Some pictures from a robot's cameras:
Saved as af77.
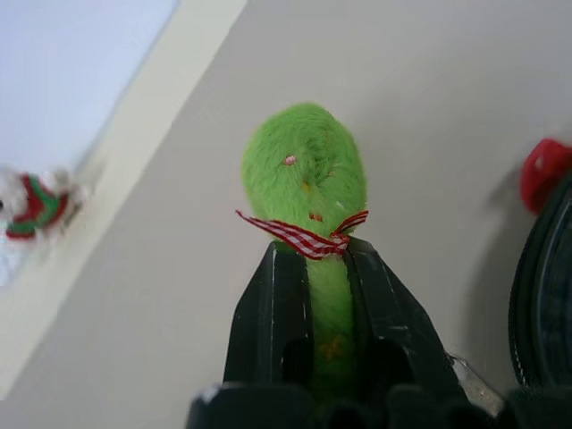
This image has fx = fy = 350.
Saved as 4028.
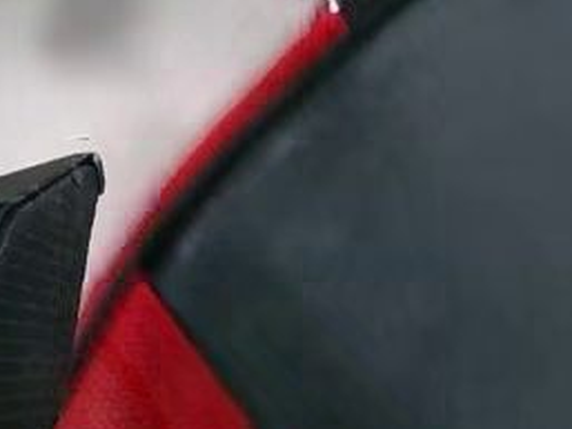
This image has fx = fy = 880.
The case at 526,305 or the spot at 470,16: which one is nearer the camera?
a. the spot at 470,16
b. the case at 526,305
b
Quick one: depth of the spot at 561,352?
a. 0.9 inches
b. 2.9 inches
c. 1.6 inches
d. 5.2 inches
d
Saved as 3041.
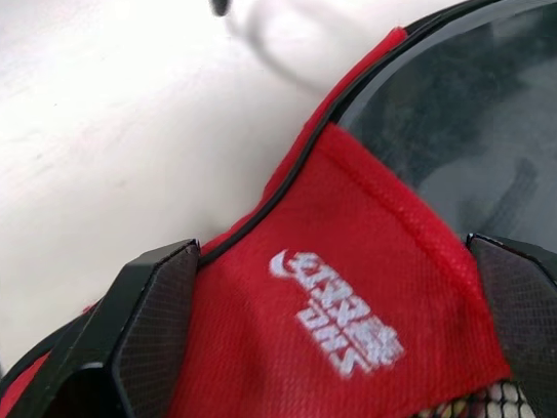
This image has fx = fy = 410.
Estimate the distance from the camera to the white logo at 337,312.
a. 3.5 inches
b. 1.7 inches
a
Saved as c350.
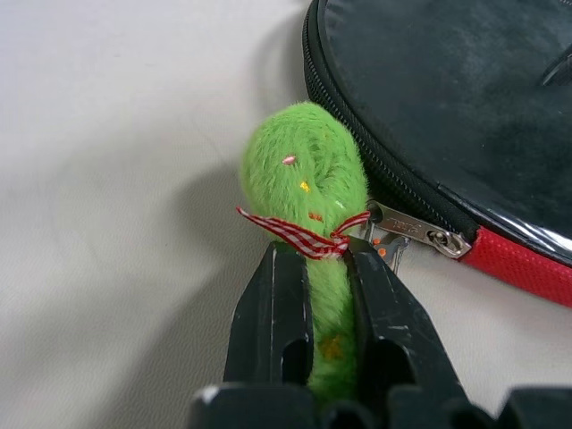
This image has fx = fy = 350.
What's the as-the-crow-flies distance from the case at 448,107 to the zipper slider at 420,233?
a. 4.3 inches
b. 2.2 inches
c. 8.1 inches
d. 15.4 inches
b
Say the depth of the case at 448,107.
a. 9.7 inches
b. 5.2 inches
b
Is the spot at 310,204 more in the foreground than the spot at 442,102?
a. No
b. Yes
b
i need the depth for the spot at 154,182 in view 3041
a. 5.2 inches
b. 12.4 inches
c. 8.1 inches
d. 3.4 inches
a
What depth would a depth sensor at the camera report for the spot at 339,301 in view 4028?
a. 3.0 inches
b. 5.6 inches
b
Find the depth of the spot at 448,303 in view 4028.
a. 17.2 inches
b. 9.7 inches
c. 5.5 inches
c
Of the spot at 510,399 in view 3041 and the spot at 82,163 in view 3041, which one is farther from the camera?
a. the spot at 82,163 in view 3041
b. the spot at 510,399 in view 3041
a
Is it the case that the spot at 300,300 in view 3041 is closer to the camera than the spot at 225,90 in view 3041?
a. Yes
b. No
a
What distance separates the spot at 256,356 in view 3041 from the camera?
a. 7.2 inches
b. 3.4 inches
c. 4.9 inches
b
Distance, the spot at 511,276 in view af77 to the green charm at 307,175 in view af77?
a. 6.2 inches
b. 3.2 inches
b
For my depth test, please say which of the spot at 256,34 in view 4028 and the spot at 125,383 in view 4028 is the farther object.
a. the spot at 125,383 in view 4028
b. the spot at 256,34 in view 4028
b
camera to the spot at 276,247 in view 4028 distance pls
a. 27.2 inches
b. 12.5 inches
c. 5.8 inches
c
